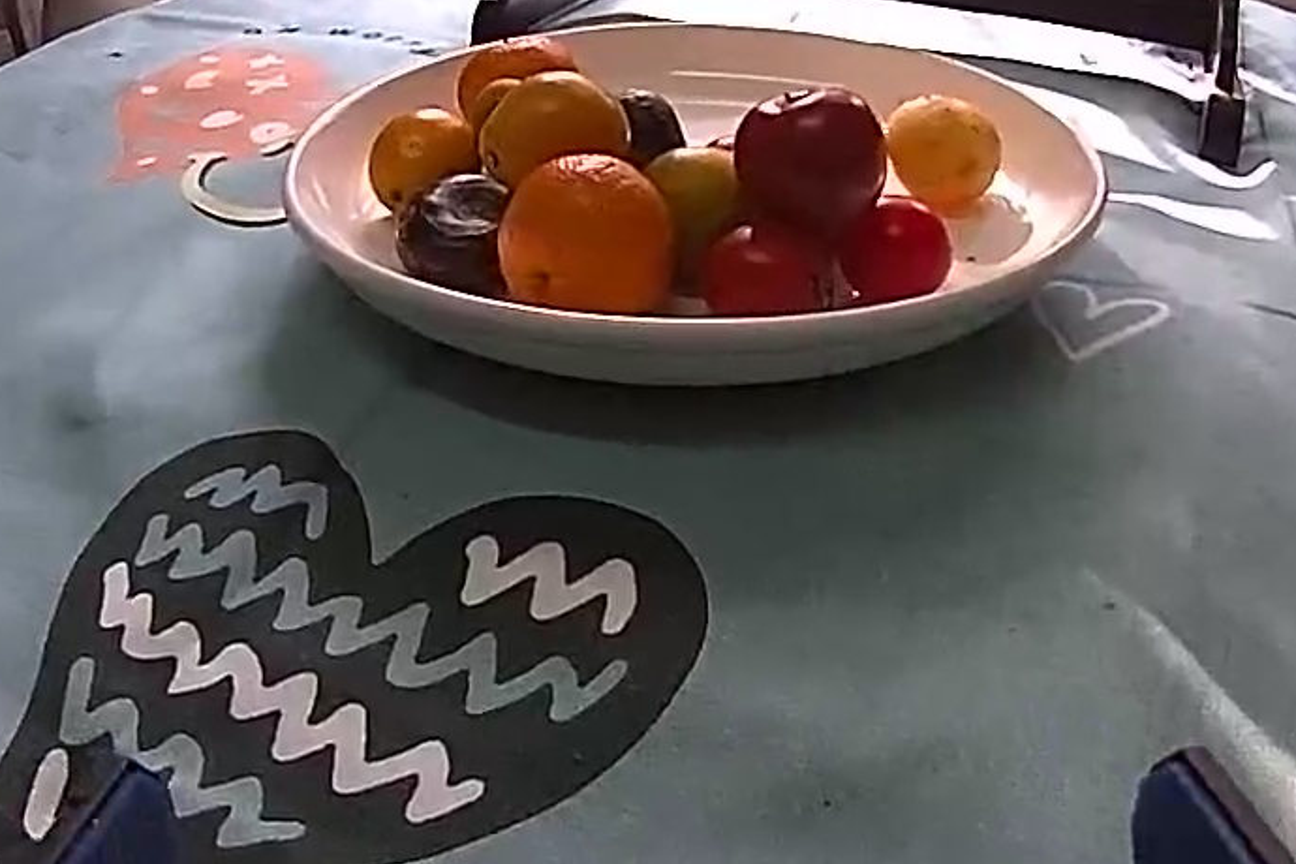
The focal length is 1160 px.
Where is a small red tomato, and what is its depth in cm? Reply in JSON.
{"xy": [891, 258], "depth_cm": 29.6}
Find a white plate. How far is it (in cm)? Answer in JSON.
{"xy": [725, 55], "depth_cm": 45.1}
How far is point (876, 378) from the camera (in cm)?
29.6
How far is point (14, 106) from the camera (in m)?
0.465
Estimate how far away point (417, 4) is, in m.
0.595
